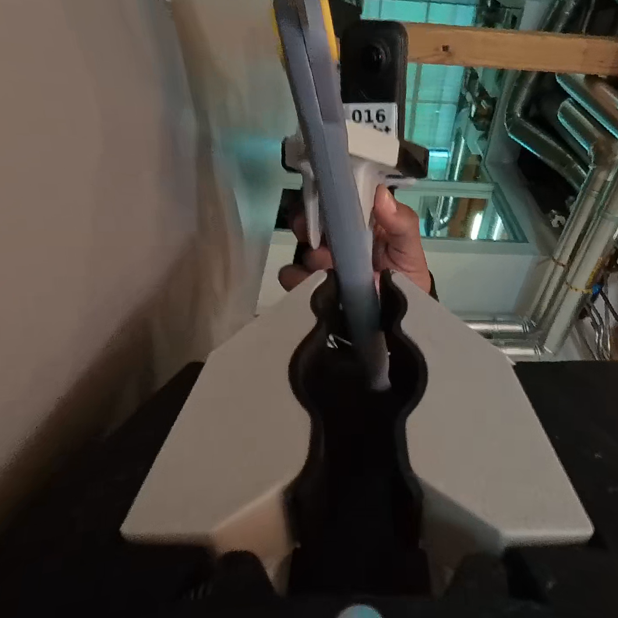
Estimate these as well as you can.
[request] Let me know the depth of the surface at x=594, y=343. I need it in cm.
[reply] 324.9cm
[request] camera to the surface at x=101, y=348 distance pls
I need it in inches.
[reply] 4.4in
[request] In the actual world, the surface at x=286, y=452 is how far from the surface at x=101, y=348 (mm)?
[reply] 57mm
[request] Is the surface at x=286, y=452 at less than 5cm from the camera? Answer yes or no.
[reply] No
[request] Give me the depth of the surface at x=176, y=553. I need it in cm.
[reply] 6.4cm
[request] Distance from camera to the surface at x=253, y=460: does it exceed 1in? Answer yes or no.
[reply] Yes
